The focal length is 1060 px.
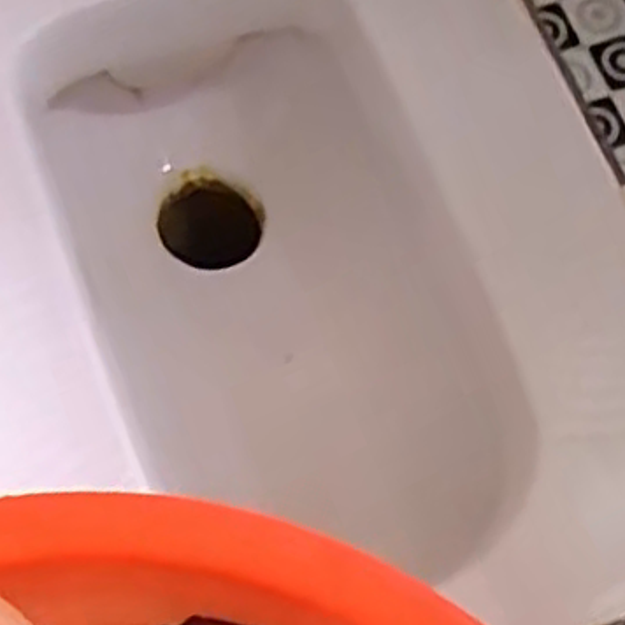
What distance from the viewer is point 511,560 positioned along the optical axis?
538 mm

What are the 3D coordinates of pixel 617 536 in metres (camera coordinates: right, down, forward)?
(0.158, 0.116, 0.540)

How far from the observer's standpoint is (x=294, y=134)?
761mm

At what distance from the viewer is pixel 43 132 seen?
680 mm

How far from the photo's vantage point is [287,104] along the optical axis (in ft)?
2.464

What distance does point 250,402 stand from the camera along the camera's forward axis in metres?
0.778

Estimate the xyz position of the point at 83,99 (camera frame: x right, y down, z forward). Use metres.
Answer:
(-0.153, -0.139, 0.742)

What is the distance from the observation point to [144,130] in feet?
2.548

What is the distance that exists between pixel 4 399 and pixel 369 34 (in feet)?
1.049

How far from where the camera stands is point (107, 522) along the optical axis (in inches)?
14.99

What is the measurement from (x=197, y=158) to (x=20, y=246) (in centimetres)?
21.4

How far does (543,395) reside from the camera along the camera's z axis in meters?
0.569

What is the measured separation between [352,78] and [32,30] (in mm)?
199

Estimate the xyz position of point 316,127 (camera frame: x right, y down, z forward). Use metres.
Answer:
(0.003, -0.122, 0.749)

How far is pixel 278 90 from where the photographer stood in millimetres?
751
